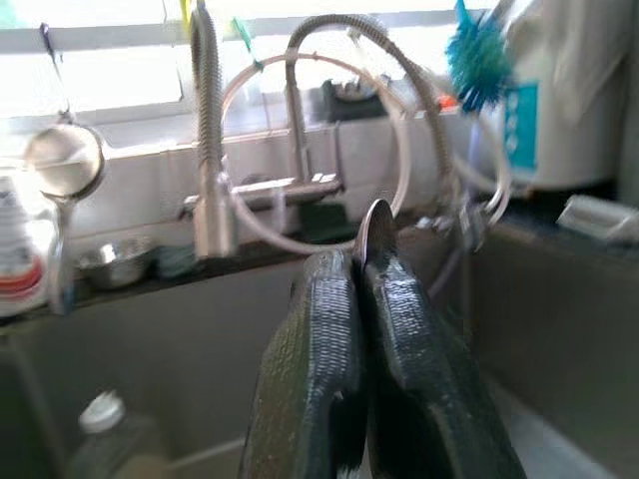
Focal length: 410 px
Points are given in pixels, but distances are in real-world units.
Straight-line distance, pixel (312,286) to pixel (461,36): 0.390 meters.
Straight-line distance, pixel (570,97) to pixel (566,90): 0.009 meters.
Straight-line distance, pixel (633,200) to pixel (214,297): 0.454 meters.
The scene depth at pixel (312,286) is 0.073 meters.
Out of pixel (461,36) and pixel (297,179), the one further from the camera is pixel (297,179).
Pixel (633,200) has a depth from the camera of 0.409 meters.
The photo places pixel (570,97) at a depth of 0.412 meters.
